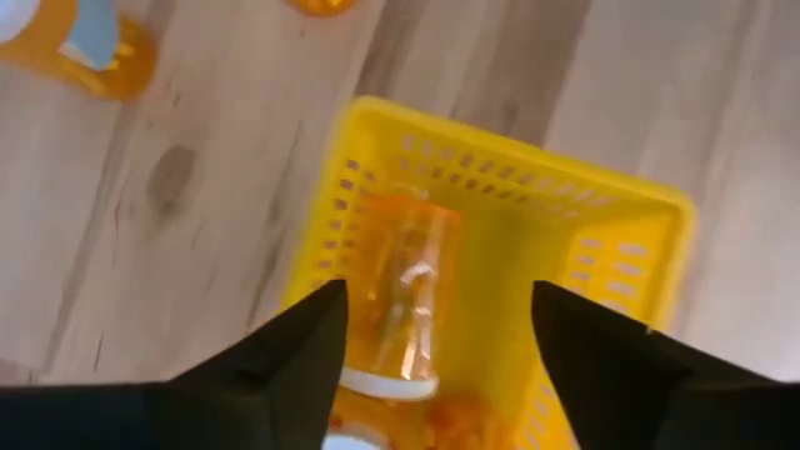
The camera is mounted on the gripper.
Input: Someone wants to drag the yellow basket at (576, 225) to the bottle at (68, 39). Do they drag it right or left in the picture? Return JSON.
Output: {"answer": "left"}
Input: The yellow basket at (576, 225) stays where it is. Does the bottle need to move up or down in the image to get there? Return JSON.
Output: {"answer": "down"}
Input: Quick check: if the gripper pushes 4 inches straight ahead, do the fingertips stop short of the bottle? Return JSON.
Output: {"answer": false}
